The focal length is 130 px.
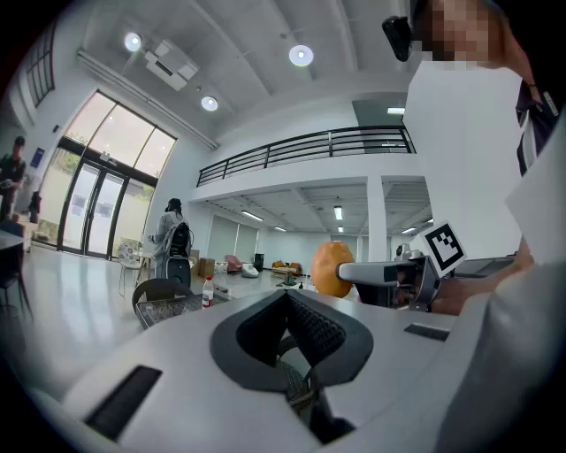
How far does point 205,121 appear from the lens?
12.462 feet

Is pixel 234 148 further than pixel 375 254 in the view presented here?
Yes

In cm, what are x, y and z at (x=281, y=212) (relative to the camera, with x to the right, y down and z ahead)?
(-8.1, -47.4, 494.5)

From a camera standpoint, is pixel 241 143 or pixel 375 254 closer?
pixel 375 254

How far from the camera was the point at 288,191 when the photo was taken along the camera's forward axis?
3209 mm

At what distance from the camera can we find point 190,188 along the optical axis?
4010 mm

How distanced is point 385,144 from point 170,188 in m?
5.659

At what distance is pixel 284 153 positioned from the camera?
2816 mm

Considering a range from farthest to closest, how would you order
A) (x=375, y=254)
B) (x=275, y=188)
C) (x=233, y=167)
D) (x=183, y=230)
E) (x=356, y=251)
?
(x=356, y=251) > (x=233, y=167) > (x=275, y=188) > (x=375, y=254) > (x=183, y=230)

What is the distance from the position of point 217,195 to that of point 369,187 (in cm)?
345.2

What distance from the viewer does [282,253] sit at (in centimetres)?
695.9

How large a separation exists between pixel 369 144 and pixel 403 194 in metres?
1.434

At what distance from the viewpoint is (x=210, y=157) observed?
172.10 inches

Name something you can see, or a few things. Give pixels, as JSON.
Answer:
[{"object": "food", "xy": [329, 268]}]

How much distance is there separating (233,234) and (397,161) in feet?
20.420

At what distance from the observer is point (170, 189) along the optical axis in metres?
3.363

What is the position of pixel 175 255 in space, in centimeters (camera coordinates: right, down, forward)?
(-129.0, 35.6, 131.8)

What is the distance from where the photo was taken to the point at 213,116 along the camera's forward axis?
3776 millimetres
